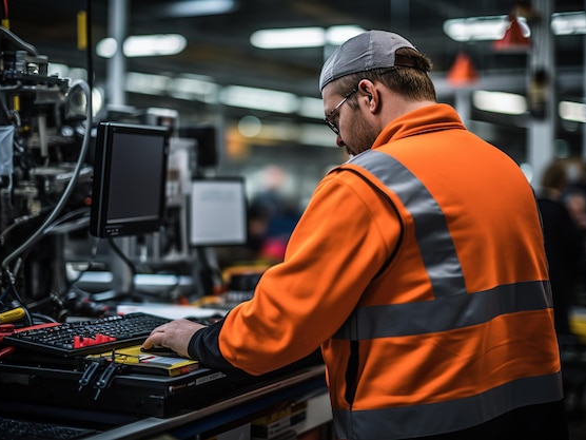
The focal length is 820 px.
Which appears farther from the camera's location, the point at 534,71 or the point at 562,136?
the point at 562,136

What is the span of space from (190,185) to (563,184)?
2.50 meters

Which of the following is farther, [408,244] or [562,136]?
[562,136]

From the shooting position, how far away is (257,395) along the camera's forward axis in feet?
6.08

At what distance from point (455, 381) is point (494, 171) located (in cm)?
42

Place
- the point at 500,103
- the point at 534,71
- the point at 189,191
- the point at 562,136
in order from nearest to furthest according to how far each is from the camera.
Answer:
the point at 189,191 < the point at 534,71 < the point at 562,136 < the point at 500,103

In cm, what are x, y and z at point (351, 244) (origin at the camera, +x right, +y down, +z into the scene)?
(10, 4, 142)

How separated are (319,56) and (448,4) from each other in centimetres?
188

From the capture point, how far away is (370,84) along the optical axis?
161 centimetres

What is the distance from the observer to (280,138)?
13.7 m

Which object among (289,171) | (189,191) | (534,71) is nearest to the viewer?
(189,191)

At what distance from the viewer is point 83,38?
8.98ft

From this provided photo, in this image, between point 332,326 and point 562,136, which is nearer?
point 332,326

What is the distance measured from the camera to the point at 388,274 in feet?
4.79

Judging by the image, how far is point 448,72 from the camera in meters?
9.63

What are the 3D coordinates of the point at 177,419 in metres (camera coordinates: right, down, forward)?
(-0.22, 0.38, 1.55)

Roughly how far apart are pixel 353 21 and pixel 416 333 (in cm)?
858

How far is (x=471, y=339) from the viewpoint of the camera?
1472mm

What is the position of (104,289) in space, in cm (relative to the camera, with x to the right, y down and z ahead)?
(-77, 29, 338)

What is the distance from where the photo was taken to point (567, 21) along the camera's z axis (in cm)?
868

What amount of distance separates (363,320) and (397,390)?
0.14m

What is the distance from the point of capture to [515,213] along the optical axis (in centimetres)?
158

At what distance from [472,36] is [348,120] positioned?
8.12 meters
